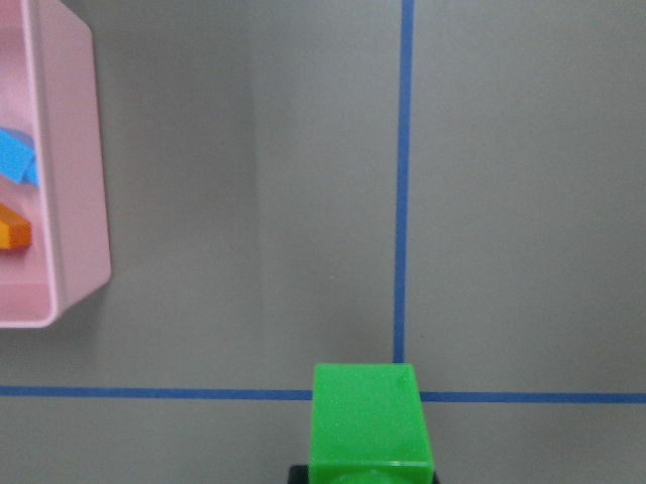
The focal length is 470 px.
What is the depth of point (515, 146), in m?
0.401
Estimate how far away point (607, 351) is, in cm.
42.0
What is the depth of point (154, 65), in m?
0.400
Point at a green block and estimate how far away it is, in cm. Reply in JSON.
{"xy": [368, 428], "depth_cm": 13.6}
